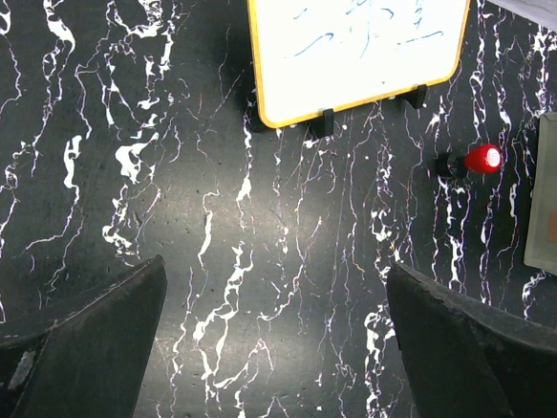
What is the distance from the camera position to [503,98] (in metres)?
0.58

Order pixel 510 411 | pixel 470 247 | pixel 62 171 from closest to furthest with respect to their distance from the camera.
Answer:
pixel 510 411 < pixel 62 171 < pixel 470 247

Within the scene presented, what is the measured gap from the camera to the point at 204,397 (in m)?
0.40

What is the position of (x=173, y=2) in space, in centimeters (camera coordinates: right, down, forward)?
(-11.4, -22.3, 40.6)

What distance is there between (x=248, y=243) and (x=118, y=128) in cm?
18.1

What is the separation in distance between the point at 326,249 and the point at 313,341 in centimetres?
11.2

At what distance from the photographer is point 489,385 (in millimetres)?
72

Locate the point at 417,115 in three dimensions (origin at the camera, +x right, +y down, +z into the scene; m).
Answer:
(0.192, -0.129, 0.517)

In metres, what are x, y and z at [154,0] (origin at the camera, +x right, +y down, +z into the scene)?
(-0.132, -0.221, 0.399)

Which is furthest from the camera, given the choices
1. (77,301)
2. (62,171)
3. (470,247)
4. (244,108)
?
(470,247)

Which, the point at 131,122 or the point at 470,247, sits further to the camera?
the point at 470,247

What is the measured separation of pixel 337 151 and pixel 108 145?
26.2cm

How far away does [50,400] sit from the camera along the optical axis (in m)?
0.08

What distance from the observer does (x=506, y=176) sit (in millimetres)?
572

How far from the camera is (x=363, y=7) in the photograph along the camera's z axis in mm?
394

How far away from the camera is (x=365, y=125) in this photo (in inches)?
19.10

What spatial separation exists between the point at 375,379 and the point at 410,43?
41.6 centimetres

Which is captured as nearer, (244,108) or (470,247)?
(244,108)

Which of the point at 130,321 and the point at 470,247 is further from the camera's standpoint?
the point at 470,247

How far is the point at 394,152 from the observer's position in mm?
499

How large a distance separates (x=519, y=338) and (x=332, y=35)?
0.38m

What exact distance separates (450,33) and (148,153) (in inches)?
15.53

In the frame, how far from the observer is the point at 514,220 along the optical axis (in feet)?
1.88
